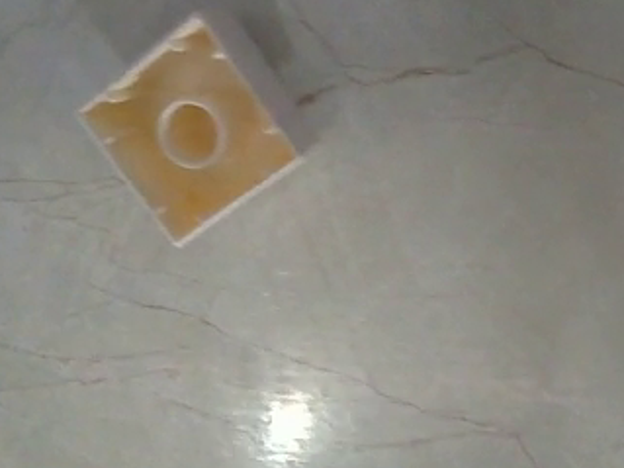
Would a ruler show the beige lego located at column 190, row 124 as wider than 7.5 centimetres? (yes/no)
No.

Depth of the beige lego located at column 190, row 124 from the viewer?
14.3 centimetres.

